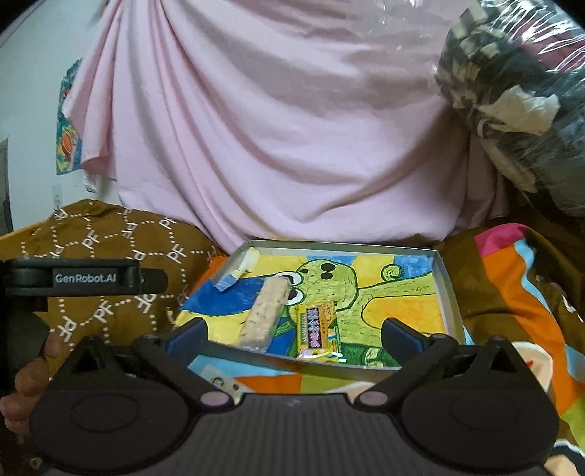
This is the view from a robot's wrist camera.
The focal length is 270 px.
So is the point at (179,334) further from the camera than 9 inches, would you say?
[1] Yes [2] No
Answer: 2
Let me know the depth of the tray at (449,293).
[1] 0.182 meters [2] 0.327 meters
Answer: 2
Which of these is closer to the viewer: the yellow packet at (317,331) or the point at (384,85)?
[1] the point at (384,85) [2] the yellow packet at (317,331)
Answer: 2
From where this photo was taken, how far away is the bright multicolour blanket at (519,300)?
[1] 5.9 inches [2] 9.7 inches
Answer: 2
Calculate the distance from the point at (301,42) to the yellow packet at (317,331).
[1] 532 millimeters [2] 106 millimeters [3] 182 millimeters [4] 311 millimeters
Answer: 1
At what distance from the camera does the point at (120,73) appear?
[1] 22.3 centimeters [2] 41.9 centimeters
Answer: 2
